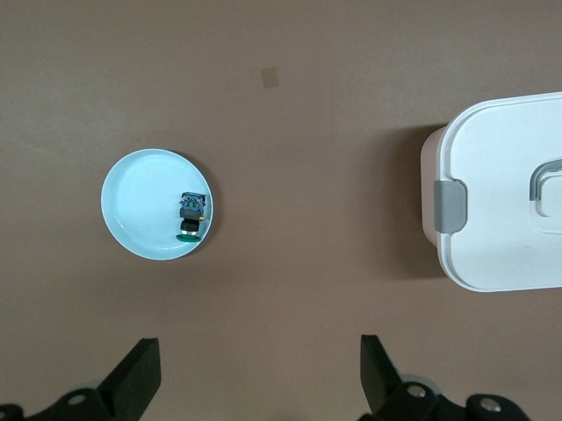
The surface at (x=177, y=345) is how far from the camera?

Its depth is about 0.623 m.

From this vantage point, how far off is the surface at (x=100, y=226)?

Approximately 0.583 m.

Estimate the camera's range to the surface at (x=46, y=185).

The depth is 0.572 m.

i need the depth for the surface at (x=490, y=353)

Maybe 0.610 m.

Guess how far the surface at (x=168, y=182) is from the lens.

About 0.562 m.

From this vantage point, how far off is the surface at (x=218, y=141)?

I'd estimate 0.550 m.

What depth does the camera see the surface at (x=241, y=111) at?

Maybe 0.540 m.

